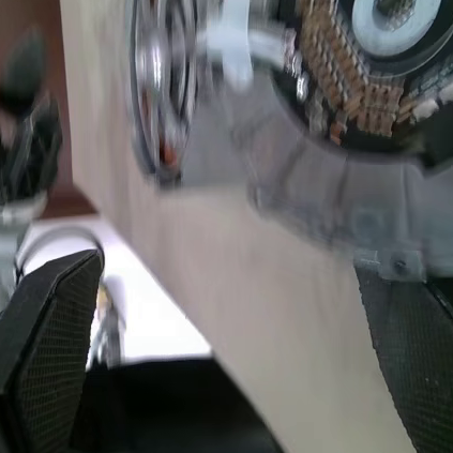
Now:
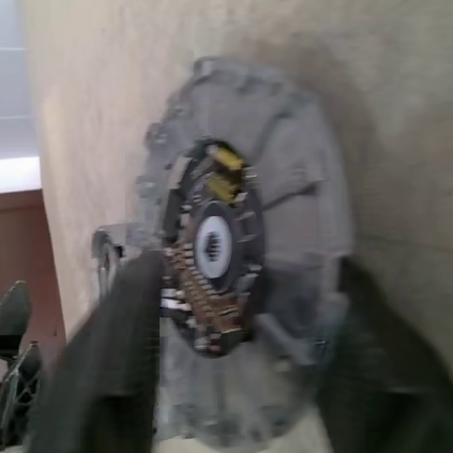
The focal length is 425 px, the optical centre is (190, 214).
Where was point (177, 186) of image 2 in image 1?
out of view
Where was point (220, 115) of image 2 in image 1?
out of view
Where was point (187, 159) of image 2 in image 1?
out of view
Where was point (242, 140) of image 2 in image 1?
out of view
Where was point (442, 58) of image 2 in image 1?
out of view
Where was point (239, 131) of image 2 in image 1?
out of view
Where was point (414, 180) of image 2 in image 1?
out of view
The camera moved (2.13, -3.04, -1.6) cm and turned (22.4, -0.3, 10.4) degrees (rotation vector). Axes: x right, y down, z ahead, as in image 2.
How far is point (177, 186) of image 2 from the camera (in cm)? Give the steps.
Match in image 1: out of view, so can't triangulate
Estimated depth ≈ 12.5 cm
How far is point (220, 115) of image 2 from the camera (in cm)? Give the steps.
Match in image 1: out of view, so can't triangulate
Estimated depth ≈ 9.9 cm
